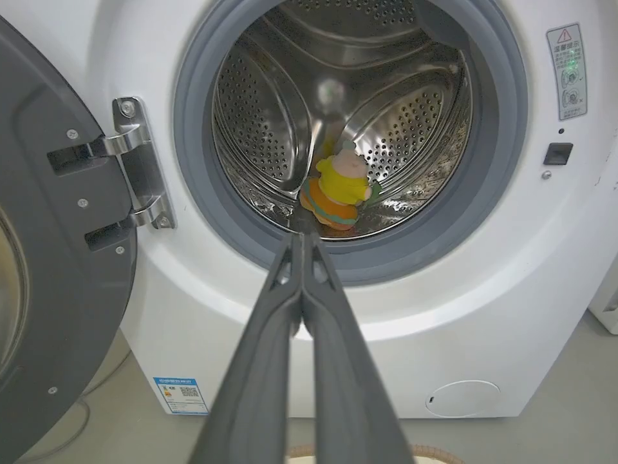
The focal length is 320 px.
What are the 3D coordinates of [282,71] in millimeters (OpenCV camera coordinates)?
(-54, -313, 603)

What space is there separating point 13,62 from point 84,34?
63 mm

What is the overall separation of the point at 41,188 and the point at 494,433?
0.712m

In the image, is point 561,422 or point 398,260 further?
point 561,422

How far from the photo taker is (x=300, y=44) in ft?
1.886

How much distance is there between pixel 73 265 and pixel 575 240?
0.500m

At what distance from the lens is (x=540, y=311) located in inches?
15.18

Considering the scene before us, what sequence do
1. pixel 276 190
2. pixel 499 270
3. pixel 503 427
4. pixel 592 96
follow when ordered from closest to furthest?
pixel 592 96 < pixel 499 270 < pixel 503 427 < pixel 276 190

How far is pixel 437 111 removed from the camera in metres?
0.640

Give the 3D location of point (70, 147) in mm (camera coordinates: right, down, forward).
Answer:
(-199, -70, 252)

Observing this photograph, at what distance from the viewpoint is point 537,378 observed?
0.463 meters

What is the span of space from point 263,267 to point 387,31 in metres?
0.489

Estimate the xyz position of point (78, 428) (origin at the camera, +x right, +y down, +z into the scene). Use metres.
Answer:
(-0.426, 0.363, 0.564)

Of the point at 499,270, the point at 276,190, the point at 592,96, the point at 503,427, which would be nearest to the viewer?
the point at 592,96

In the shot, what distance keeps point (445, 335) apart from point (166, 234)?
37.3 cm

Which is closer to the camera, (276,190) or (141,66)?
(141,66)

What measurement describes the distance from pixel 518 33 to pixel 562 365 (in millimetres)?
670

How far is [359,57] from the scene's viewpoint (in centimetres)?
58.8

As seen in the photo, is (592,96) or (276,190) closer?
(592,96)

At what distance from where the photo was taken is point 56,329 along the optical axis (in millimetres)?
286

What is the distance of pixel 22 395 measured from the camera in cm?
28.4

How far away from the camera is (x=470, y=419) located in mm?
550

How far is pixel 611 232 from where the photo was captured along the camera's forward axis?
1.057ft
